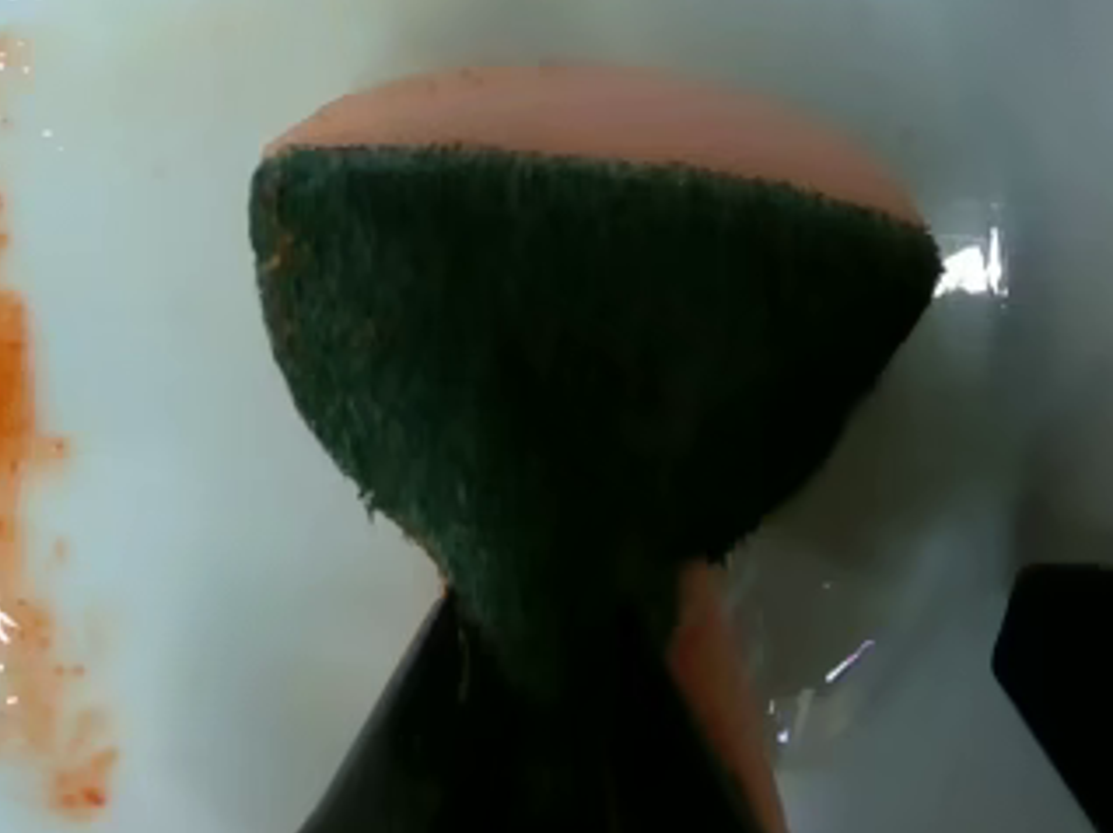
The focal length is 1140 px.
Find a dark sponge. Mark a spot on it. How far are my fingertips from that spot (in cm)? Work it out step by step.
Where the fingertips would meet: at (530, 654), depth: about 9.5 cm
Dark sponge: at (589, 337), depth: about 7.8 cm
Ahead = object depth - fingertip depth = 7.8 - 9.5 = -1.7 cm
Right of the fingertips: about 0.4 cm
Down from the fingertips: about -2.8 cm
Total distance = sqrt(ahead^2 + right^2 + down^2) = sqrt((-1.7)^2 + 0.4^2 + (-2.8)^2) = 3.3 cm
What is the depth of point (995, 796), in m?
0.138
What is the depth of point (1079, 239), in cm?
12.9
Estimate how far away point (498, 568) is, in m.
0.078
